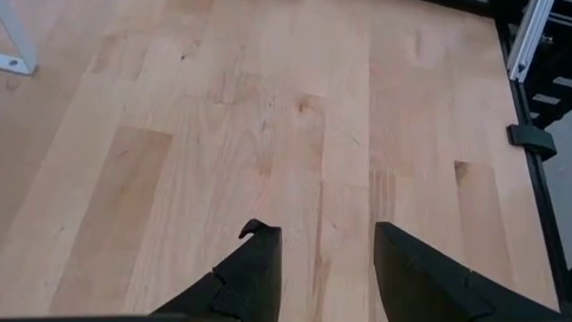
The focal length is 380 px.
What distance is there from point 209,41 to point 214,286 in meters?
0.38

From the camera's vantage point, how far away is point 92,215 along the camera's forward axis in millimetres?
301

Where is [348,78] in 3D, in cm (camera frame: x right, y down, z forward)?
(6.9, -9.1, 42.3)

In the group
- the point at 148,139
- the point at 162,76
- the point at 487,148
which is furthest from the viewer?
the point at 487,148

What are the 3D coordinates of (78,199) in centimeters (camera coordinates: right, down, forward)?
(-16.6, 3.1, 30.4)

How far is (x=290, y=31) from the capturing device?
440mm

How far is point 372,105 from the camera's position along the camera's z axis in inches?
16.18

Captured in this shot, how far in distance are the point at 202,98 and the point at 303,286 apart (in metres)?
0.20

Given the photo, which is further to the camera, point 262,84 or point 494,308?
point 262,84

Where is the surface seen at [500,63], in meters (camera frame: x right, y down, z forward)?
(0.276, -0.126, 0.488)

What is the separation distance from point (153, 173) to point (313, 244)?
148 millimetres

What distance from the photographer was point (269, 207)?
332mm

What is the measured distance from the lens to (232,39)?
16.40 inches

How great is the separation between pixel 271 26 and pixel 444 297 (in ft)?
1.36

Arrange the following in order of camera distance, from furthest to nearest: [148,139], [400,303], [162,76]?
[162,76], [148,139], [400,303]

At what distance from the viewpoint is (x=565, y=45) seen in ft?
1.81

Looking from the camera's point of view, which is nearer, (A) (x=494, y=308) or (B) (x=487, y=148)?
(A) (x=494, y=308)

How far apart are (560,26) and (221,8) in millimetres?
471

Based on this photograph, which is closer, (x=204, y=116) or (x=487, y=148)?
(x=204, y=116)

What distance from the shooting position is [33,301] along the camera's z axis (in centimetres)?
26.5

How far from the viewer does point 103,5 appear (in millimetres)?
404

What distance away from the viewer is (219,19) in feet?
1.40

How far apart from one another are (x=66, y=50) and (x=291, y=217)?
0.27m
